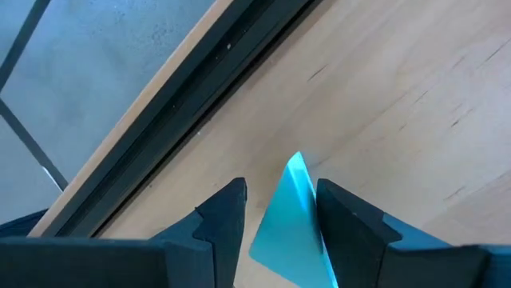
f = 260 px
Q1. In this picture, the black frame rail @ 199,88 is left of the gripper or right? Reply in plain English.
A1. In the photo, the black frame rail @ 199,88 is found to the left of the gripper.

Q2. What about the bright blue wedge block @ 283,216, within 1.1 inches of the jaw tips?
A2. yes

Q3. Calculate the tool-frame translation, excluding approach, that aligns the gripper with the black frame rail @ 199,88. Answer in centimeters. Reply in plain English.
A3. The in-plane displacement from the gripper axis to the black frame rail @ 199,88 amounts to 3.5 centimeters left and 4.1 centimeters up.

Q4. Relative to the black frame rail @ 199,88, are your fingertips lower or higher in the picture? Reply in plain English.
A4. In the picture, the fingertips appear lower than the black frame rail @ 199,88.

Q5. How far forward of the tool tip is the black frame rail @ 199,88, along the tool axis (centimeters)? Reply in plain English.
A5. The fingertips would come level with the black frame rail @ 199,88 after a forward move of 1.3 centimeters.

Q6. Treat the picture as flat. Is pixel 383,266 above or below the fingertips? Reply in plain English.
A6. In the picture, pixel 383,266 is below the fingertips.

